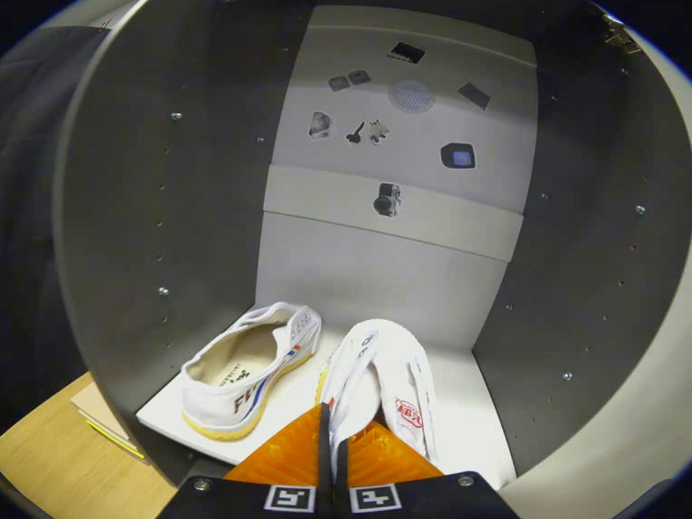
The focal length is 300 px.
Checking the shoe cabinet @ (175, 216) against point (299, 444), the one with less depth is point (299, 444).
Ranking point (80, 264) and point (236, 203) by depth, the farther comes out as point (236, 203).
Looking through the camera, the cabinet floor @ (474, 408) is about 27.6 centimetres away.
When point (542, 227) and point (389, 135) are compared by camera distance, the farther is point (389, 135).
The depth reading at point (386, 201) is 38.3 centimetres.
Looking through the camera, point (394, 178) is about 37.8 centimetres away.
